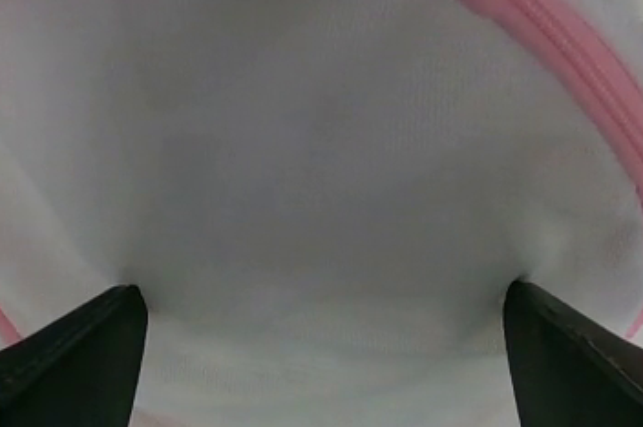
How far forward, along the gripper's axis, is the laundry bag at (185,35) from the tips of the jaws? Use cm. Round it. 2 cm
Sideways, where's the laundry bag at (185,35) compared to the fingertips? Use cm. Round it. Left 2 cm
